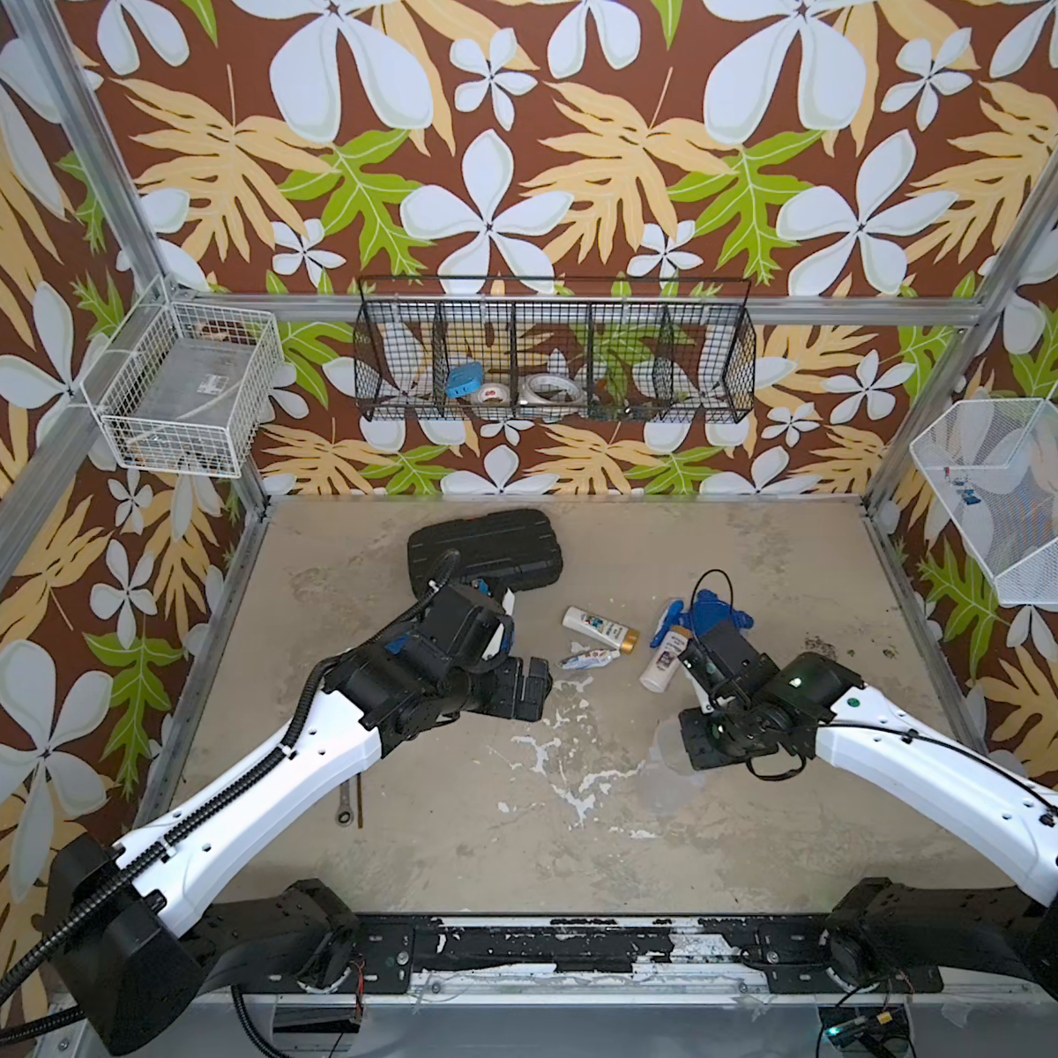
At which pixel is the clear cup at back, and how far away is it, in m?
(641, 545), 1.149 m
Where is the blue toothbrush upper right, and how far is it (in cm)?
(674, 616), 105.6 cm
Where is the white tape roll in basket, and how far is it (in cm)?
(547, 384), 100.3 cm
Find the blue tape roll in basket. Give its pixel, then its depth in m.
(465, 378), 0.978 m
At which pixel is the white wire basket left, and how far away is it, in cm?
(188, 388), 87.1 cm
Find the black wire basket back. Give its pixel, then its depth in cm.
(617, 350), 99.3 cm
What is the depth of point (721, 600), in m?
1.080
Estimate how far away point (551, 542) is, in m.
1.101
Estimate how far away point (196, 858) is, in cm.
41.7
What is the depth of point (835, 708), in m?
0.543
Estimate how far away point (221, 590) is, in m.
1.155
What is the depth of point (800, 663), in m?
0.592
